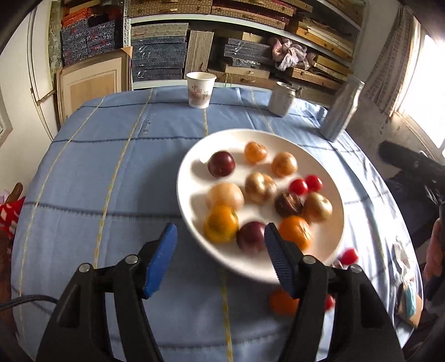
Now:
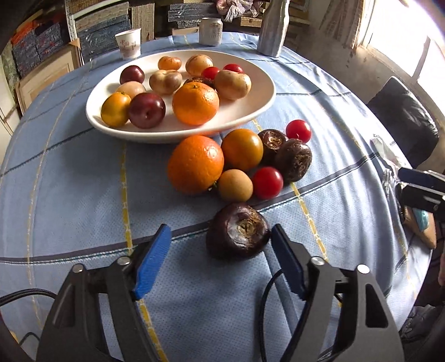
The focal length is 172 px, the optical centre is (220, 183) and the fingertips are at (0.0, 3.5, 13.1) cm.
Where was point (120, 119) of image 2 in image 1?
[227, 241]
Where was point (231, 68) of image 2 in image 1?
[315, 184]
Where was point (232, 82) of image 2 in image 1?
[321, 211]
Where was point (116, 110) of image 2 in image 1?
[227, 234]
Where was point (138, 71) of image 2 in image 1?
[230, 160]
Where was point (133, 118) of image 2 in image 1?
[244, 247]
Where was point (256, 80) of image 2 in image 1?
[330, 196]
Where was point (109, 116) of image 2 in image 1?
[218, 237]
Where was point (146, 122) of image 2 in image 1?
[256, 254]
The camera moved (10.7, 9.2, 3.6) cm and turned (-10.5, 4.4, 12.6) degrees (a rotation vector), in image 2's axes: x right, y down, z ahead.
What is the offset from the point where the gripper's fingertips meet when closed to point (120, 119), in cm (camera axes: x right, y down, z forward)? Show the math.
In image 1: (227, 241)
Lens distortion: too large to triangulate
Estimated depth ≈ 14.6 cm
Right of the camera ≈ -10.3 cm
Down from the camera ≈ -6.6 cm
From the fingertips = (right, down, depth) − fingertips = (-10.3, -6.6, 14.6) − (0.0, 3.5, 13.1) = (-10.3, -10.1, 1.5) cm
Between the fingers? no
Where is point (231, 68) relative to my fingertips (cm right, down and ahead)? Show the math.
In image 1: (315, 184)
Lens distortion: too large to triangulate
Estimated depth ≈ 21.2 cm
Right of the camera ≈ 1.7 cm
Down from the camera ≈ -17.0 cm
From the fingertips = (right, down, depth) − fingertips = (1.7, -17.0, 21.2) − (0.0, 3.5, 13.1) = (1.7, -20.5, 8.1) cm
Between the fingers? no
